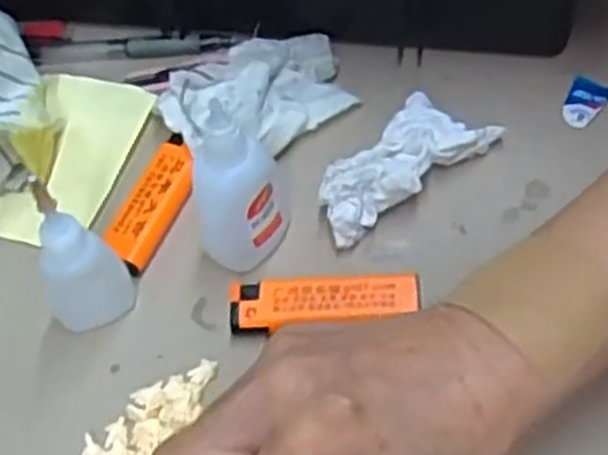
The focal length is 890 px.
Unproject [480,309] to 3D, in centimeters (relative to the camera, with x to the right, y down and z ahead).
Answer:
(6.1, 2.8, 31.2)

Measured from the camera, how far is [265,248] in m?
0.399

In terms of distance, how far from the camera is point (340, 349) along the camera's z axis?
0.297 metres

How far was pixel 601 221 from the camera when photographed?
319 millimetres

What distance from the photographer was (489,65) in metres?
0.464

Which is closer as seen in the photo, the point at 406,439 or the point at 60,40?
the point at 406,439

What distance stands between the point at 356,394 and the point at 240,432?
0.039m

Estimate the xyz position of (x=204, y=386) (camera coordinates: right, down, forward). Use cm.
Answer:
(-4.1, 6.6, 37.2)

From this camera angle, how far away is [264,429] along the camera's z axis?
0.921 feet

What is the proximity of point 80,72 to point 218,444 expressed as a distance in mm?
269

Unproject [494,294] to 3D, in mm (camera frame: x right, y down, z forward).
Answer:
(67, 23, 314)

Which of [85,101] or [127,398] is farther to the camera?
[85,101]

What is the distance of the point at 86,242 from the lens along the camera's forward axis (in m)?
0.363

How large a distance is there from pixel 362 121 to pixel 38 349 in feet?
0.623

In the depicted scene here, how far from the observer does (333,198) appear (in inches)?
15.81

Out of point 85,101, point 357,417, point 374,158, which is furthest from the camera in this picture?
point 85,101

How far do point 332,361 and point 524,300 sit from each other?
0.236 feet

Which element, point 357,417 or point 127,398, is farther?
point 127,398

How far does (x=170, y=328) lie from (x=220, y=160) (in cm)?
8.2

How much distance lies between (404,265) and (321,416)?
0.142 metres

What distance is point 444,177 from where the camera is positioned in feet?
1.388

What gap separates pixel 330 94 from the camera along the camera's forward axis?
0.453 m

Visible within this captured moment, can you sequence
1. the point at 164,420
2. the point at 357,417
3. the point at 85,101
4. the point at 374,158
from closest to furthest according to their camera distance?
the point at 357,417, the point at 164,420, the point at 374,158, the point at 85,101
